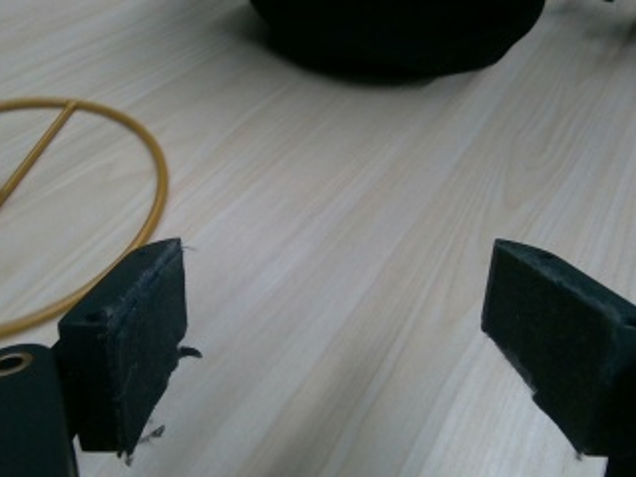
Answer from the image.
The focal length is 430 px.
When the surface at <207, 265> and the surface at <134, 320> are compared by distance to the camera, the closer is the surface at <134, 320>.
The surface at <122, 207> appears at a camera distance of 21.3cm.
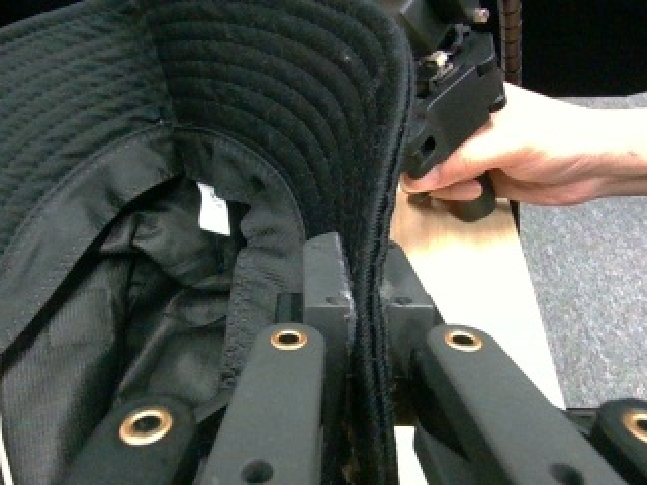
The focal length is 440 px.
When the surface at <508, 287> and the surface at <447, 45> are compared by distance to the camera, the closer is the surface at <447, 45>.
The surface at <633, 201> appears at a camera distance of 124.5cm.
